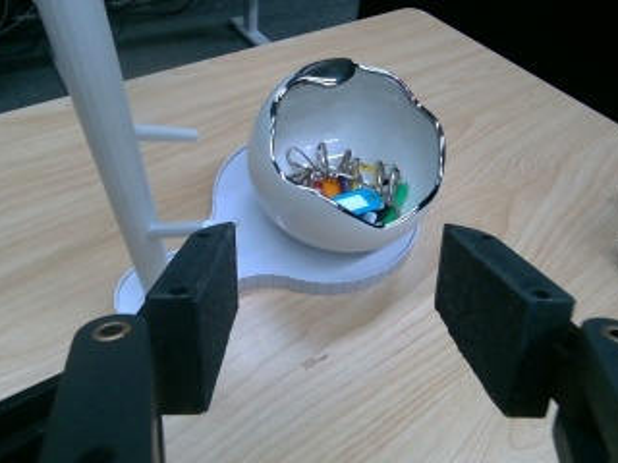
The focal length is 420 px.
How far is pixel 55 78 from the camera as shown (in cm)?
144.0

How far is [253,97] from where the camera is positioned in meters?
0.440

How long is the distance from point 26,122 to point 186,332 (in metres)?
0.403

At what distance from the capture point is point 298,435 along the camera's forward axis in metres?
0.241

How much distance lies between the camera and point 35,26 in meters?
1.633

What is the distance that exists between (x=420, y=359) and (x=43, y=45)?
1857 mm

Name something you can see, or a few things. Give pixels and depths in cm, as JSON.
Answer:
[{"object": "white egg-shaped bowl", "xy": [313, 218], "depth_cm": 25.2}, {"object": "tall white post", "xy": [95, 116], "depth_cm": 15.8}]

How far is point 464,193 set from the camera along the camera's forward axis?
387mm

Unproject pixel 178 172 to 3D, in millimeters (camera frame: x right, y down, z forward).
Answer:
(-113, -51, 359)

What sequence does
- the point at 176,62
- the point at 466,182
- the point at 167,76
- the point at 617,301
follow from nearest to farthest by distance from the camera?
the point at 617,301, the point at 466,182, the point at 167,76, the point at 176,62

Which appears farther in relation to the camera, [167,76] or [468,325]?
[167,76]

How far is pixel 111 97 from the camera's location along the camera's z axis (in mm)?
155

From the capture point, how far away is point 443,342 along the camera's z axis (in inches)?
11.41

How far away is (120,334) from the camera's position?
6.5cm

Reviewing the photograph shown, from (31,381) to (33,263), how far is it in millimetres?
87

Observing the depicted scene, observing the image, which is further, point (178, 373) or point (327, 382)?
point (327, 382)

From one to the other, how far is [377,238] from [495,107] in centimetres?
31.5

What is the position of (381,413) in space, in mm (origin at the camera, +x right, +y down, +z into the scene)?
(44, 111, 255)
